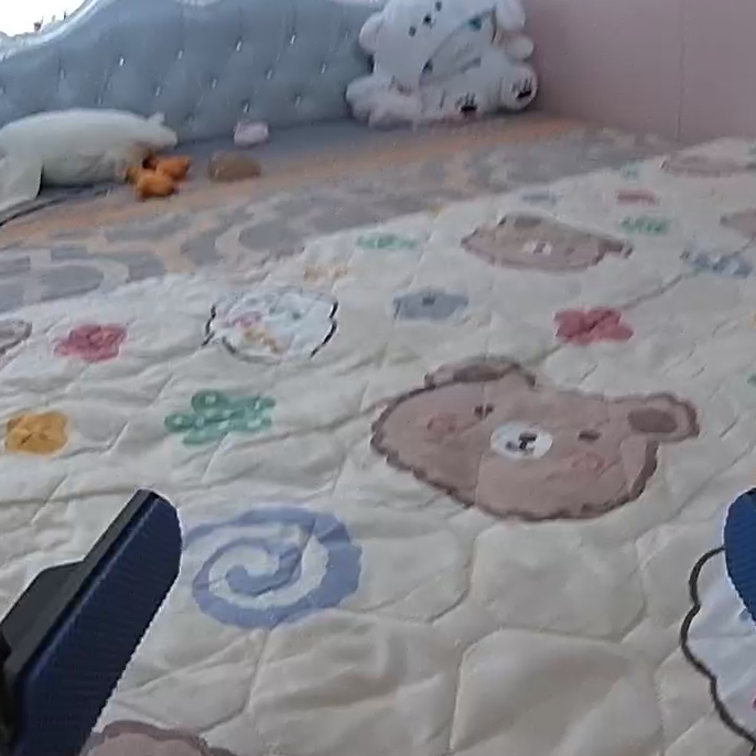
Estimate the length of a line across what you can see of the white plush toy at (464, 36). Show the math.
Real size ≈ 55.8 cm
Opposite edges: (363, 49), (521, 30)
Size in pixels = sqrt((521 - 363)^2 + (49 - 30)^2) = 159 px
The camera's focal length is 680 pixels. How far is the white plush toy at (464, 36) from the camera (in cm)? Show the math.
Depth = focal length * real size / size in pixels = 680 * 55.8 / 159 = 238.6 cm
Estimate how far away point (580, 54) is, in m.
2.148
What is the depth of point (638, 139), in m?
1.844
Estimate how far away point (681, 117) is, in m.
1.879
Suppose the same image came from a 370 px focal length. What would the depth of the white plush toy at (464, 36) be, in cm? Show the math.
Depth = focal length * real size / size in pixels = 370 * 55.8 / 159 = 129.8 cm
